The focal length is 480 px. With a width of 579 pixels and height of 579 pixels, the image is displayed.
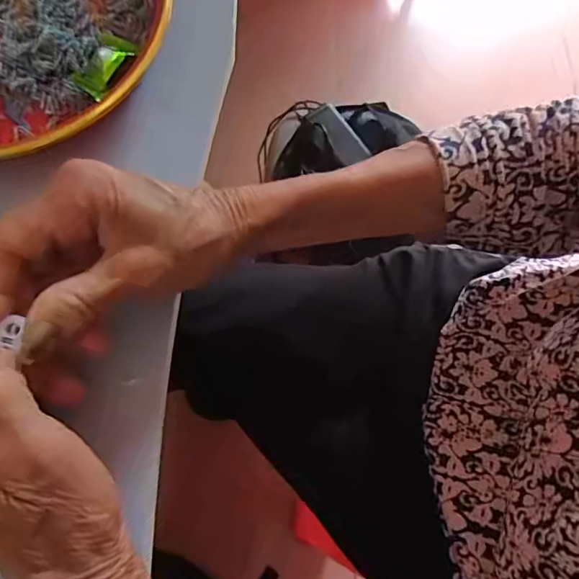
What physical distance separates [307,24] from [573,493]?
5.955 ft

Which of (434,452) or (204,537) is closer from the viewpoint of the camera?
(434,452)

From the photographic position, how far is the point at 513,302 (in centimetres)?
34.6

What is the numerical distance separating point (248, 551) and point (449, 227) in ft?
2.690

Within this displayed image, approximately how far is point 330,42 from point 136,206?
186.7cm

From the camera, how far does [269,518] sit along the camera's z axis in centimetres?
93.2

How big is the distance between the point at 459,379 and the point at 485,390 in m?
0.019

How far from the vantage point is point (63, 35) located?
0.972 feet

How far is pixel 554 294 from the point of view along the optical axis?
1.101 feet

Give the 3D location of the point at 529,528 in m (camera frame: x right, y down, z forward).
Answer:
(0.128, 0.127, 0.254)

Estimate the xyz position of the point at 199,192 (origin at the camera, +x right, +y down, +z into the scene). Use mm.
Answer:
(-44, -47, 232)

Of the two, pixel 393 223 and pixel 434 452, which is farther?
pixel 434 452

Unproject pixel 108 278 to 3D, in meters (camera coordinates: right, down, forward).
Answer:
(-0.078, -0.005, 0.205)

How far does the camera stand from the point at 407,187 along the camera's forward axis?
0.882 ft

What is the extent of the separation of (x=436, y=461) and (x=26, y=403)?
258 millimetres

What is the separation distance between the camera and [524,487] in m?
0.279

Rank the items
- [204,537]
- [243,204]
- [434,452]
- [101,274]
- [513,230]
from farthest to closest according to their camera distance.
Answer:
[204,537]
[434,452]
[513,230]
[243,204]
[101,274]

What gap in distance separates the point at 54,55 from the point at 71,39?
0.049 ft

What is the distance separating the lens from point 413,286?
1.325ft

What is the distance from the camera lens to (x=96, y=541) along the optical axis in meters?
0.181

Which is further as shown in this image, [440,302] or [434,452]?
[440,302]

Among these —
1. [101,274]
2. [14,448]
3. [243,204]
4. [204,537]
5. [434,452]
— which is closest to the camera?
[14,448]

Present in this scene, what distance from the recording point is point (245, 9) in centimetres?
163.0
